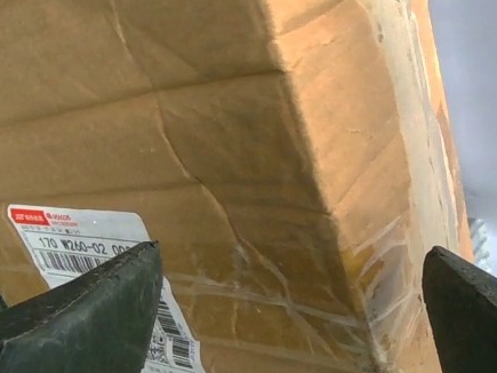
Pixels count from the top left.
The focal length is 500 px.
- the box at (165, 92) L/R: Left
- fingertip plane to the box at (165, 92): 2.1 cm
